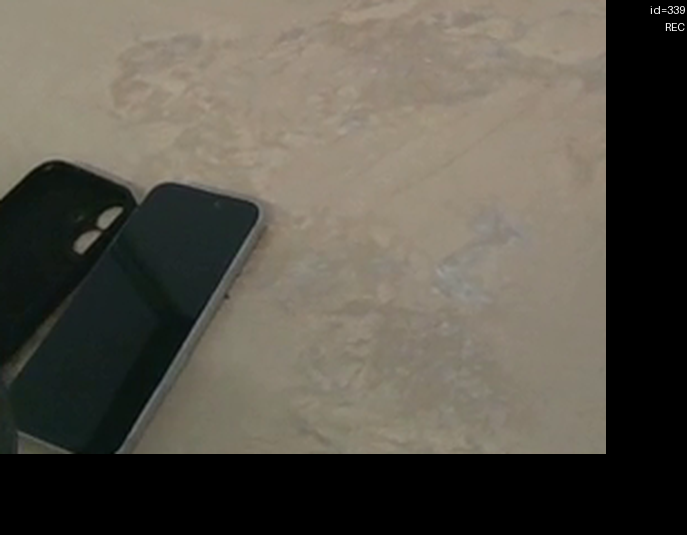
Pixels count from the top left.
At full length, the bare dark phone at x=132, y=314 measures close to 0.142 m.
